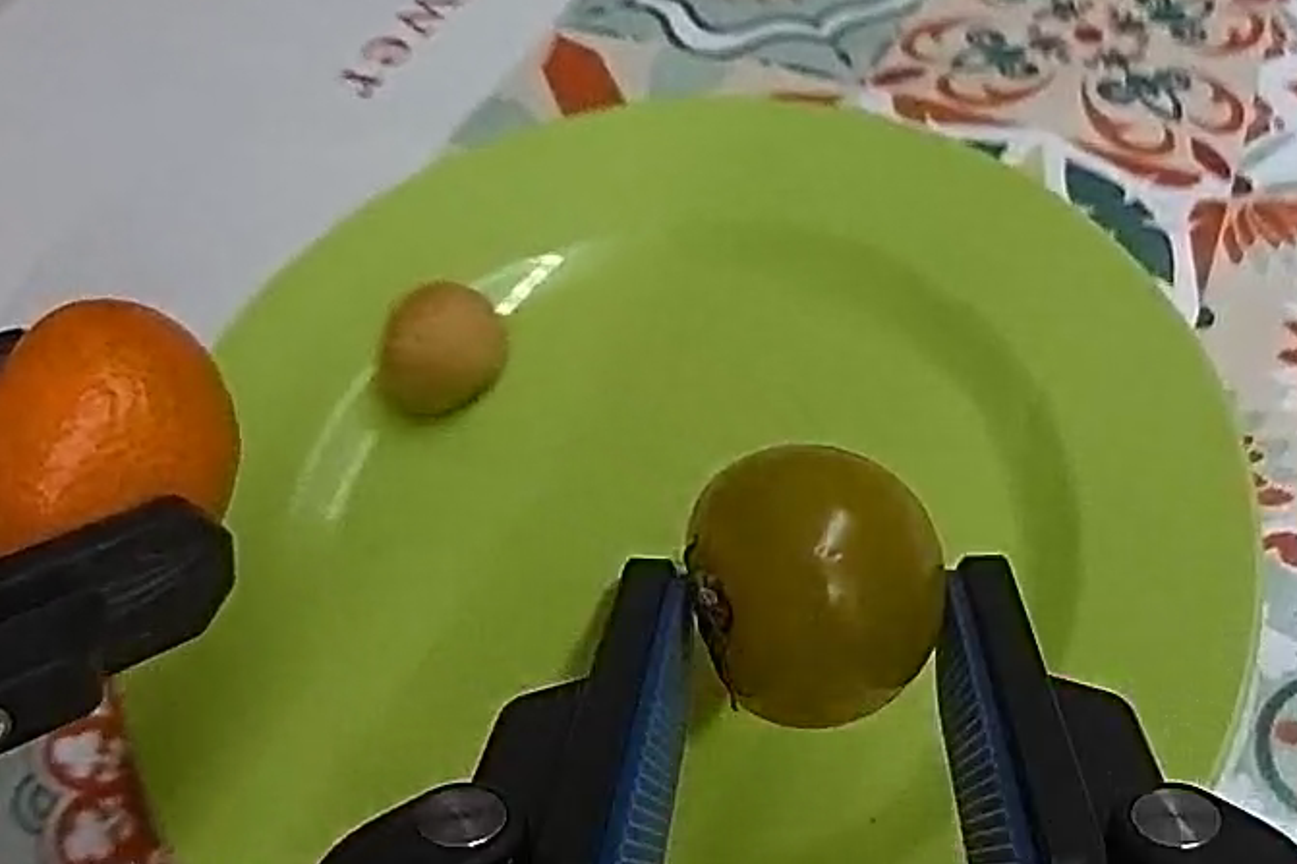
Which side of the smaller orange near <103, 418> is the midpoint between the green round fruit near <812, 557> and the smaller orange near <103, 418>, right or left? right
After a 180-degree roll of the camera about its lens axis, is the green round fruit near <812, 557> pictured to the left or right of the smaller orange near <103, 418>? left
